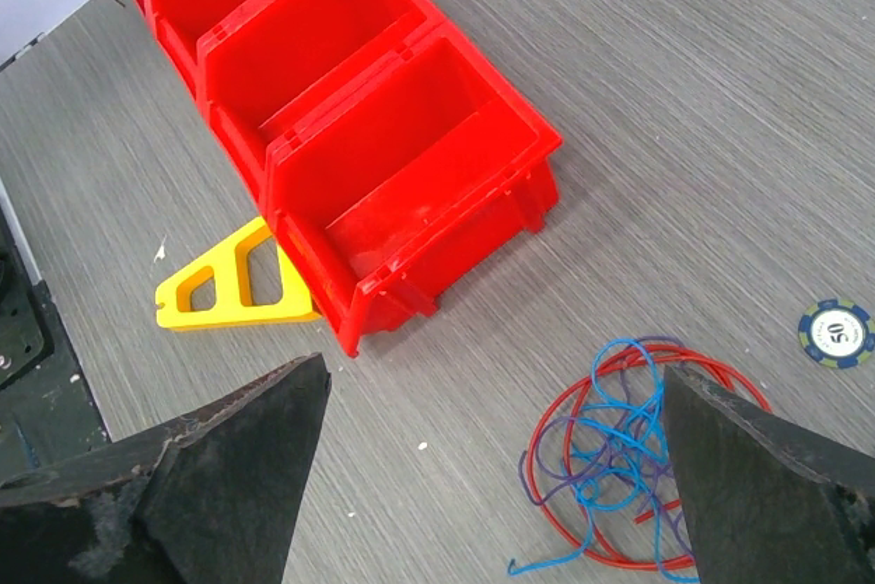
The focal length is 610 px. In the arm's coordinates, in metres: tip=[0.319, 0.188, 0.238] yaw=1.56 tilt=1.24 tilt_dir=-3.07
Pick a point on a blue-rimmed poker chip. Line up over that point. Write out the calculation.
Blue-rimmed poker chip: pixel (835, 329)
Going straight down, the gripper lands at: (584, 464)
Offset right in the picture ≈ 0.146 m
Offset up in the picture ≈ 0.071 m
Picture right, in the arm's axes = (cos(yaw), sin(yaw)) = (cos(1.56), sin(1.56)) = (0.011, 1.000)
Picture up, in the arm's axes = (-sin(yaw), cos(yaw)) = (-1.000, 0.011)
Move = offset right × picture right + offset up × picture up = 0.146 × (0.011, 1.000) + 0.071 × (-1.000, 0.011) = (-0.069, 0.147) m
Goal = tip + move = (0.319, 0.188) + (-0.069, 0.147) = (0.250, 0.335) m
Length of the move = √((-0.069)² + 0.147²) = 0.162 m
Lined up already (within 0.02 m)? 0.162 ≥ 0.02, so no
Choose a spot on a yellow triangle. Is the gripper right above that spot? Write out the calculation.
Yellow triangle: pixel (221, 266)
Going straight down, the gripper lands at: (584, 464)
Offset right in the picture ≈ -0.258 m
Offset up in the picture ≈ 0.144 m
Picture right, in the arm's axes = (cos(yaw), sin(yaw)) = (cos(1.56), sin(1.56)) = (0.011, 1.000)
Picture up, in the arm's axes = (-sin(yaw), cos(yaw)) = (-1.000, 0.011)
Move = offset right × picture right + offset up × picture up = -0.258 × (0.011, 1.000) + 0.144 × (-1.000, 0.011) = (-0.147, -0.256) m
Goal = tip + move = (0.319, 0.188) + (-0.147, -0.256) = (0.172, -0.068) m
Length of the move = √((-0.147)² + (-0.256)²) = 0.295 m
Lined up (within 0.02 m)? 0.295 ≥ 0.02, so no
